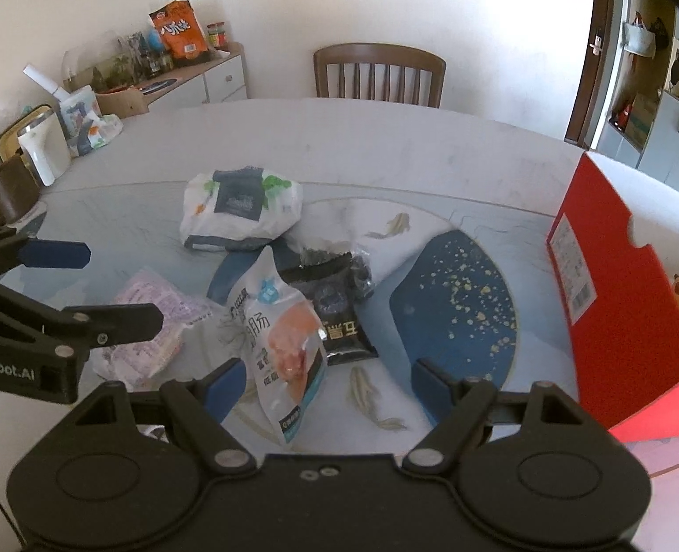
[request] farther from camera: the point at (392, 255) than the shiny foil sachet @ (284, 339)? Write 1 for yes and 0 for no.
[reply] 1
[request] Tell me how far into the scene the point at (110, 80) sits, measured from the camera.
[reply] 66.6 centimeters
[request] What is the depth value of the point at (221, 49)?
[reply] 92.7 centimeters
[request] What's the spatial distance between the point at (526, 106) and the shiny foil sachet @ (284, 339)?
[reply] 128.6 centimeters
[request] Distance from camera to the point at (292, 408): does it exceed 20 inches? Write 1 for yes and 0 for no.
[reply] 0
